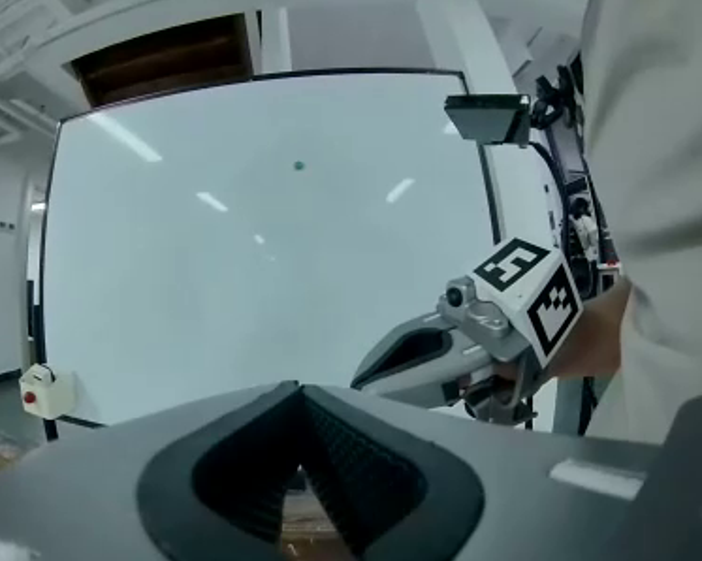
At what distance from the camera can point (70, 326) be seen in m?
0.51

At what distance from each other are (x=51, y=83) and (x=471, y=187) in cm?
255.3

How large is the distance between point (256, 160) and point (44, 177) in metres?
3.35

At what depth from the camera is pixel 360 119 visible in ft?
1.97

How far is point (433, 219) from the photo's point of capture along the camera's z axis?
24.42 inches

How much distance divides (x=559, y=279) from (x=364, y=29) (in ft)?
6.12

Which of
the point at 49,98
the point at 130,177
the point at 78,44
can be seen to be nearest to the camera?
the point at 130,177

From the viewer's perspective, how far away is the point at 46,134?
1.42m

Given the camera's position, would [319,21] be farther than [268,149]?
Yes

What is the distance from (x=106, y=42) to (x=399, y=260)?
1.99 meters

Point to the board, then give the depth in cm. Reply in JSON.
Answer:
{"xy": [258, 262], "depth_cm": 57.1}

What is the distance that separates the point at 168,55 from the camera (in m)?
1.21

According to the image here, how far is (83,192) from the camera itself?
510 mm

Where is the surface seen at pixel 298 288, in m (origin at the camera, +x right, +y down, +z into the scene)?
(-0.108, 0.019, 0.582)

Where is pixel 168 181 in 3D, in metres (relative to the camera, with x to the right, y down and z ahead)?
(-0.418, -0.227, 0.543)

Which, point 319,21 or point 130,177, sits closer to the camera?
point 130,177

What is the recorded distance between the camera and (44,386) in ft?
1.33

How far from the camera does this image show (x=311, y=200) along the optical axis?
58.6cm
